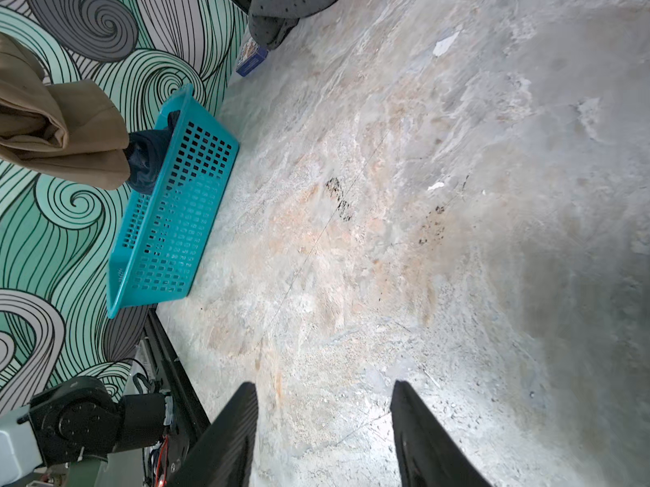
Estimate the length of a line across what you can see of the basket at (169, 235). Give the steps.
Actual size ≈ 30.1 cm
Opposite edges: (138, 305), (206, 110)
Apparent size = √((206 − 138)² + (305 − 110)²) = 207 px
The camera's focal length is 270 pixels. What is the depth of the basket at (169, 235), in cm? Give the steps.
Depth = focal length × actual size ÷ apparent size = 270 × 30.1 ÷ 207 = 39.3 cm
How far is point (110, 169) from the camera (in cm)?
35.4
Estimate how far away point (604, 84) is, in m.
0.14
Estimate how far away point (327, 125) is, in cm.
30.7
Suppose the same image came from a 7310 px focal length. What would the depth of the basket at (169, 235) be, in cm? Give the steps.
Depth = focal length × actual size ÷ apparent size = 7310 × 30.1 ÷ 207 = 1063.0 cm
